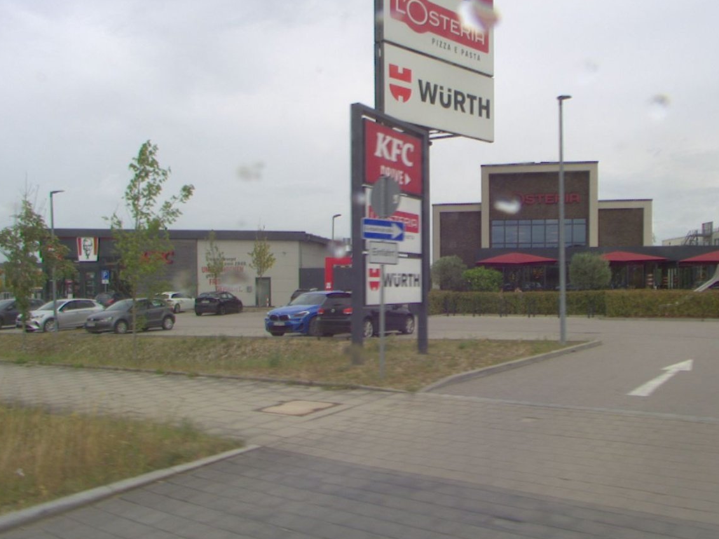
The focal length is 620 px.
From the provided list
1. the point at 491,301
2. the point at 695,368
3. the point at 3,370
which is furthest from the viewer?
the point at 491,301

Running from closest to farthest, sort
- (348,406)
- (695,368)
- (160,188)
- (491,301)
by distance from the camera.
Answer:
(348,406), (695,368), (160,188), (491,301)

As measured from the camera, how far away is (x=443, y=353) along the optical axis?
42.7ft

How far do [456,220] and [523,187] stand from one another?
5147 millimetres

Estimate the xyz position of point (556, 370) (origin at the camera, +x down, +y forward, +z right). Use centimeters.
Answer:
(165, 1035, 336)

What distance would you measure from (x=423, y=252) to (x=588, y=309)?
18.5 metres

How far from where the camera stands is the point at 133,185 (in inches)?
727

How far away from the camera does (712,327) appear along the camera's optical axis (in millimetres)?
21187

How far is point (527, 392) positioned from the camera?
797 cm

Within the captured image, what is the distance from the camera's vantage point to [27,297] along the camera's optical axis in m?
21.0

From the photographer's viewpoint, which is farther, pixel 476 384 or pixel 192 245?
pixel 192 245

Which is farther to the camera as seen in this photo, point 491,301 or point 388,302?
point 491,301

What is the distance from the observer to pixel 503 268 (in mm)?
39555

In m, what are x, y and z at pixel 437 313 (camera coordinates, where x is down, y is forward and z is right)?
(2.18, 31.74, 4.02)

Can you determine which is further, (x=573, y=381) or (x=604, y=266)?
(x=604, y=266)

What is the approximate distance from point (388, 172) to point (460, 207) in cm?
3327

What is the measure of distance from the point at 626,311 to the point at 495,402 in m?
21.0

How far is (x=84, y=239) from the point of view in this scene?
54256mm

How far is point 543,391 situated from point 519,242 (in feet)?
121

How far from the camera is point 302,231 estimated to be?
4979 centimetres

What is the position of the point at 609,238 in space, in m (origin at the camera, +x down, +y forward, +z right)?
(-2.05, 42.07, 17.27)

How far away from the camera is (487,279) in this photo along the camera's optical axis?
32391 mm

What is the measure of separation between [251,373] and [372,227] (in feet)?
10.5
